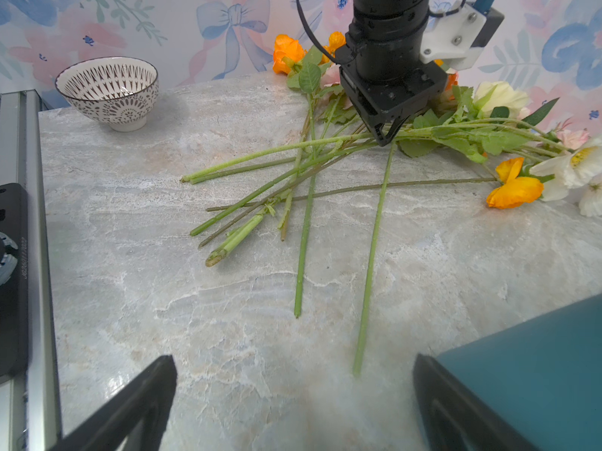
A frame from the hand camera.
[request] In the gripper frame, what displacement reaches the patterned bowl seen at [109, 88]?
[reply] left by 25.9cm / up by 8.8cm / forward by 34.7cm
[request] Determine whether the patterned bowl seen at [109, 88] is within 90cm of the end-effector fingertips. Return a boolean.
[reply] true
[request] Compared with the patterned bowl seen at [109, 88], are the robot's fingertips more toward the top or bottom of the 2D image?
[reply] bottom
